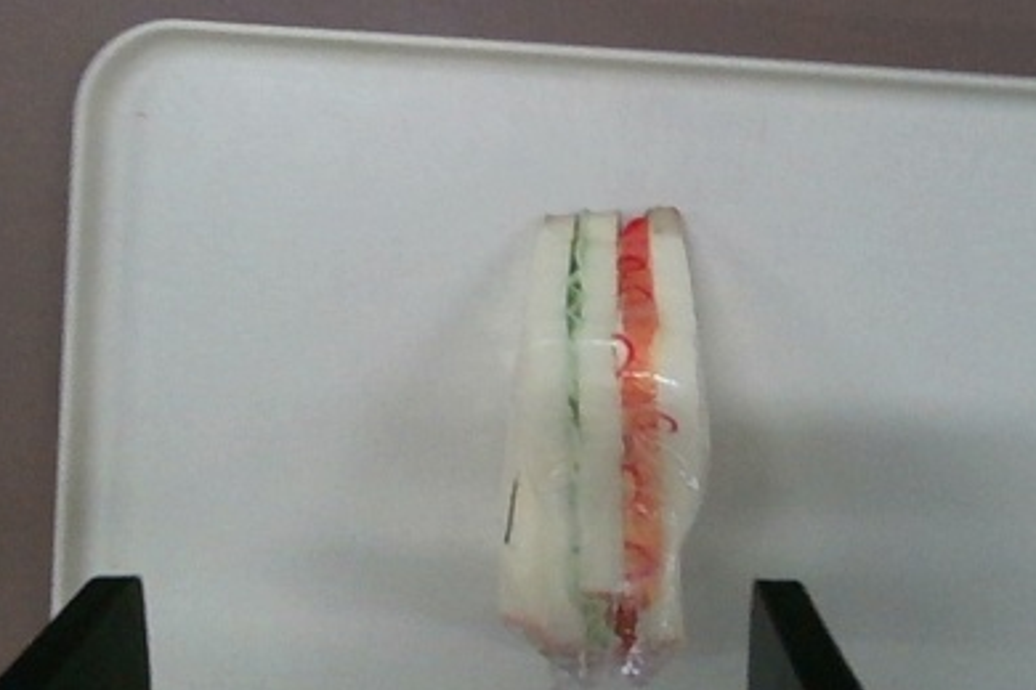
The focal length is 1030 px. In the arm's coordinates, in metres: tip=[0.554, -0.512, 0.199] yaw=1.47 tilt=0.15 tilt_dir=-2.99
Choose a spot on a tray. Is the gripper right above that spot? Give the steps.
Tray: pixel (947, 264)
Spot straight below the gripper: (509, 428)
Error right in the image ≈ 0.147 m
Error up in the image ≈ 0.047 m
Image right, in the arm's axes = (cos(yaw), sin(yaw)) = (cos(1.47), sin(1.47)) = (0.101, 0.995)
Image up, in the arm's axes = (-sin(yaw), cos(yaw)) = (-0.995, 0.101)
Move = error right · image right + error up · image up = 0.147 · (0.101, 0.995) + 0.047 · (-0.995, 0.101) = (-0.032, 0.151) m
New position = tip + move = (0.554, -0.512) + (-0.032, 0.151) = (0.522, -0.361) m
Distance to move = √((-0.032)² + 0.151²) = 0.154 m
Lined up (within 0.02 m)? 0.154 ≥ 0.02, so no
